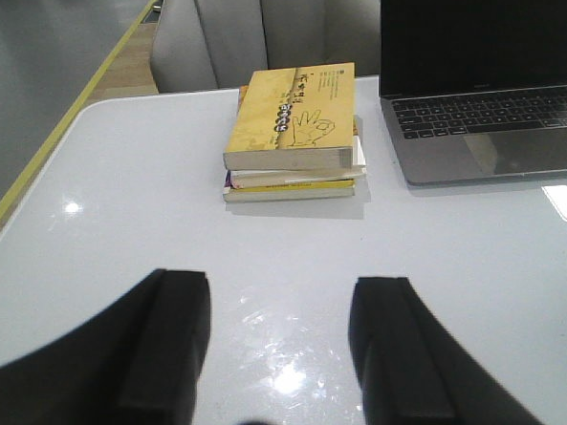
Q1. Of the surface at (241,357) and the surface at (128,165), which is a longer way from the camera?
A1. the surface at (128,165)

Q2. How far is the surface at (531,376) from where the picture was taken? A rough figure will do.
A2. 14 inches

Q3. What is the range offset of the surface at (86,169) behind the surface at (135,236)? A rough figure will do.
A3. 4 inches

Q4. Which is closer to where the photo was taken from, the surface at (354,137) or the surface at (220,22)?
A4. the surface at (354,137)

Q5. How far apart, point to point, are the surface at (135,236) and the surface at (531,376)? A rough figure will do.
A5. 16 inches

